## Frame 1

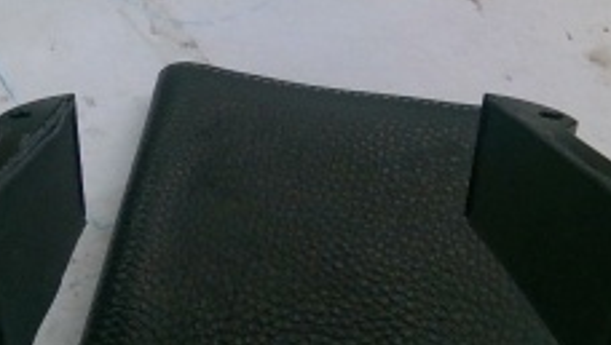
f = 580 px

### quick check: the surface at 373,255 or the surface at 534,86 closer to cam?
the surface at 373,255

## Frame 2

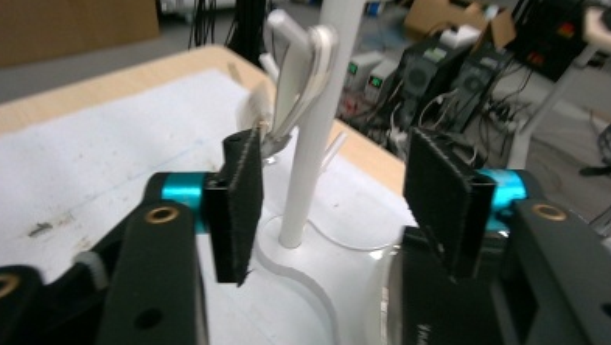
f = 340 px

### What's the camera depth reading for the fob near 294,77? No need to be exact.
about 164 millimeters

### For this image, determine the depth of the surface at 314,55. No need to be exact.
about 153 millimeters

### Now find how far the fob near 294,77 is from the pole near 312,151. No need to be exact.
about 65 millimeters

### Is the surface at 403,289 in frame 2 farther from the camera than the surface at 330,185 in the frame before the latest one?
yes

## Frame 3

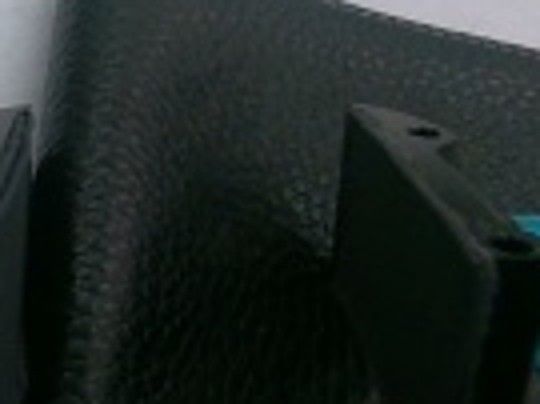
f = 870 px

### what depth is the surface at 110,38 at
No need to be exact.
about 104 millimeters

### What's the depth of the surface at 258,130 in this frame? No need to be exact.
about 108 millimeters

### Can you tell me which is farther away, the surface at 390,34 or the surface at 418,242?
the surface at 390,34

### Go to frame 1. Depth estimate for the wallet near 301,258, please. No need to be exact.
about 146 millimeters

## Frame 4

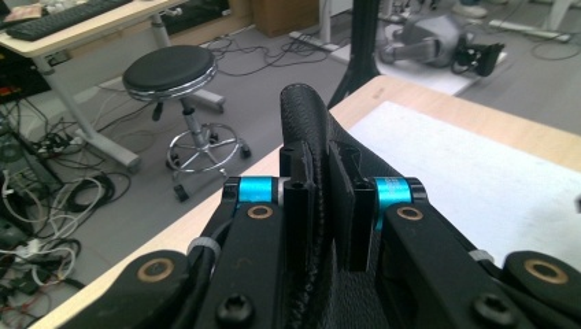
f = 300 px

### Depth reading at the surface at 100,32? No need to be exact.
about 1051 millimeters

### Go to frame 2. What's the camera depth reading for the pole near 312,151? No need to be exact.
about 220 millimeters

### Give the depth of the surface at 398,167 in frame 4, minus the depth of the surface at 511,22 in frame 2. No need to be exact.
-1834 millimeters

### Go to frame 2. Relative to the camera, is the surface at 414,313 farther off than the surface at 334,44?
yes

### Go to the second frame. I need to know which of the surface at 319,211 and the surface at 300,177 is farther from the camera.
the surface at 319,211

